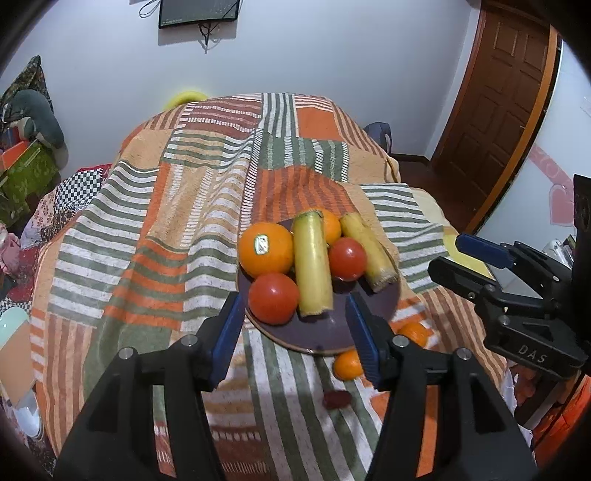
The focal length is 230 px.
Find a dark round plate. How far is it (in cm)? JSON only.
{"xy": [325, 335], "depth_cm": 21.4}
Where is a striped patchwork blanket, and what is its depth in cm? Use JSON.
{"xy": [140, 266], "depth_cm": 22.1}
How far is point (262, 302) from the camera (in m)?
0.20
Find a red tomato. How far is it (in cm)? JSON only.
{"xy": [273, 296], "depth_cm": 19.7}
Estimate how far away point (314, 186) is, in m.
0.41
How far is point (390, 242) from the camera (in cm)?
31.8
